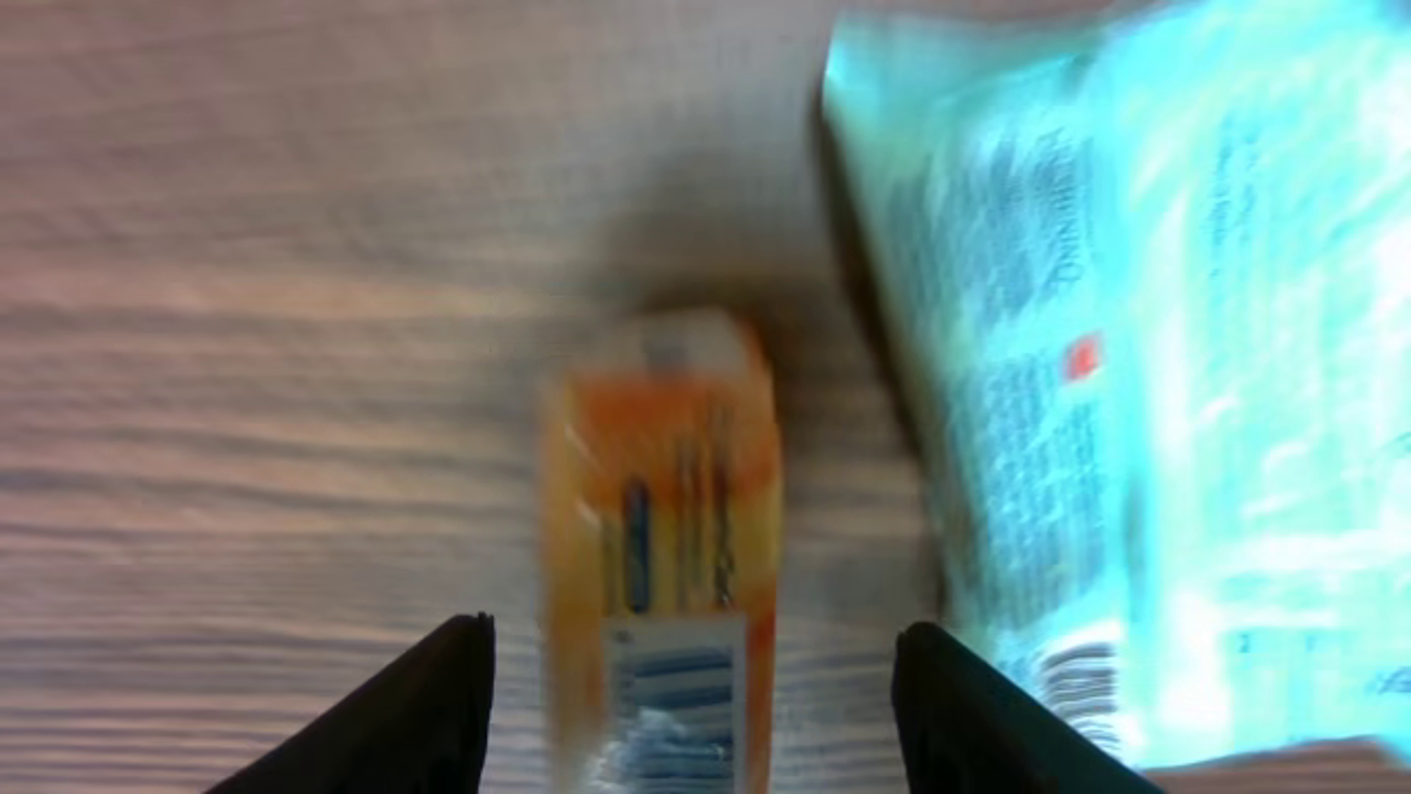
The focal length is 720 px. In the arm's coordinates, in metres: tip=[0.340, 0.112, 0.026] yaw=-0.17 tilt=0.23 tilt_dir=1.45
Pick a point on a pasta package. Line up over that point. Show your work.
Pasta package: at (664, 492)
Spot straight below the gripper: (697, 656)
Offset right in the image ~ -0.004 m
Offset up in the image ~ 0.025 m
Image right, in the arm's axes = (cos(yaw), sin(yaw)) = (cos(-0.17), sin(-0.17)) = (0.986, -0.169)
Image up, in the arm's axes = (-sin(yaw), cos(yaw)) = (0.169, 0.986)
Move = offset right * image right + offset up * image up = -0.004 * (0.986, -0.169) + 0.025 * (0.169, 0.986) = (0.000, 0.025) m
Goal = tip + move = (0.340, 0.112) + (0.000, 0.025) = (0.340, 0.137) m
Length of the move = sqrt(0.000**2 + 0.025**2) = 0.025 m
Lined up already (within 0.02 m)? 0.025 >= 0.02, so no
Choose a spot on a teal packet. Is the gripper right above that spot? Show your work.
Teal packet: at (1134, 212)
Spot straight below the gripper: (697, 656)
Offset right in the image ~ 0.055 m
Offset up in the image ~ 0.057 m
Image right, in the arm's axes = (cos(yaw), sin(yaw)) = (cos(-0.17), sin(-0.17)) = (0.986, -0.169)
Image up, in the arm's axes = (-sin(yaw), cos(yaw)) = (0.169, 0.986)
Move = offset right * image right + offset up * image up = 0.055 * (0.986, -0.169) + 0.057 * (0.169, 0.986) = (0.064, 0.047) m
Goal = tip + move = (0.340, 0.112) + (0.064, 0.047) = (0.404, 0.159) m
Length of the move = sqrt(0.064**2 + 0.047**2) = 0.079 m
Lined up (within 0.02 m)? 0.079 >= 0.02, so no
